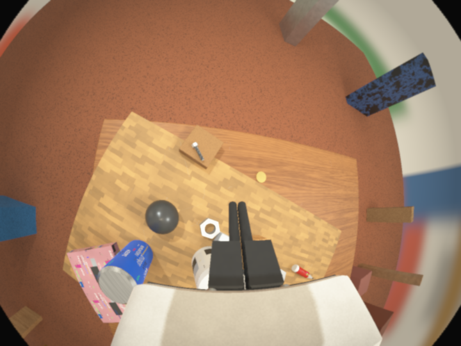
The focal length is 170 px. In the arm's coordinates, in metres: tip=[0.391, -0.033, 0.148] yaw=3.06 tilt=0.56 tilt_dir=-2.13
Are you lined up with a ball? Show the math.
Ball: at (162, 216)
Going straight down, the gripper lands at: (210, 202)
Error right in the image ≈ -0.082 m
Error up in the image ≈ -0.023 m
Image right, in the arm's axes = (cos(yaw), sin(yaw)) = (cos(3.06), sin(3.06)) = (-0.997, 0.082)
Image up, in the arm's axes = (-sin(yaw), cos(yaw)) = (-0.082, -0.997)
Move = error right × image right + error up × image up = -0.082 × (-0.997, 0.082) + (-0.023) × (-0.082, -0.997) = (0.084, 0.016) m
New position = tip + move = (0.391, -0.033) + (0.084, 0.016) = (0.475, -0.017) m
Length of the move = √(0.084² + 0.016²) = 0.086 m
Lined up (within 0.02 m)? 0.086 ≥ 0.02, so no
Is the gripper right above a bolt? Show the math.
Bolt: at (198, 150)
Going straight down, the gripper lands at: (210, 202)
Error right in the image ≈ -0.029 m
Error up in the image ≈ 0.087 m
Image right, in the arm's axes = (cos(yaw), sin(yaw)) = (cos(3.06), sin(3.06)) = (-0.997, 0.082)
Image up, in the arm's axes = (-sin(yaw), cos(yaw)) = (-0.082, -0.997)
Move = error right × image right + error up × image up = -0.029 × (-0.997, 0.082) + 0.087 × (-0.082, -0.997) = (0.022, -0.089) m
New position = tip + move = (0.391, -0.033) + (0.022, -0.089) = (0.413, -0.122) m
Length of the move = √(0.022² + (-0.089)²) = 0.092 m
Lined up (within 0.02 m)? 0.092 ≥ 0.02, so no
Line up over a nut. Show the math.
Nut: at (211, 233)
Going straight down, the gripper lands at: (210, 202)
Error right in the image ≈ 0.000 m
Error up in the image ≈ -0.057 m
Image right, in the arm's axes = (cos(yaw), sin(yaw)) = (cos(3.06), sin(3.06)) = (-0.997, 0.082)
Image up, in the arm's axes = (-sin(yaw), cos(yaw)) = (-0.082, -0.997)
Move = error right × image right + error up × image up = 0.000 × (-0.997, 0.082) + (-0.057) × (-0.082, -0.997) = (0.005, 0.057) m
New position = tip + move = (0.391, -0.033) + (0.005, 0.057) = (0.396, 0.024) m
Length of the move = √(0.005² + 0.057²) = 0.057 m
Lined up before moving (within 0.02 m)? 0.057 ≥ 0.02, so no
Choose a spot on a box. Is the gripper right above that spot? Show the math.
Box: at (204, 146)
Going straight down, the gripper lands at: (210, 202)
Error right in the image ≈ -0.017 m
Error up in the image ≈ 0.098 m
Image right, in the arm's axes = (cos(yaw), sin(yaw)) = (cos(3.06), sin(3.06)) = (-0.997, 0.082)
Image up, in the arm's axes = (-sin(yaw), cos(yaw)) = (-0.082, -0.997)
Move = error right × image right + error up × image up = -0.017 × (-0.997, 0.082) + 0.098 × (-0.082, -0.997) = (0.009, -0.099) m
New position = tip + move = (0.391, -0.033) + (0.009, -0.099) = (0.400, -0.132) m
Length of the move = √(0.009² + (-0.099)²) = 0.099 m
Lined up (within 0.02 m)? 0.099 ≥ 0.02, so no
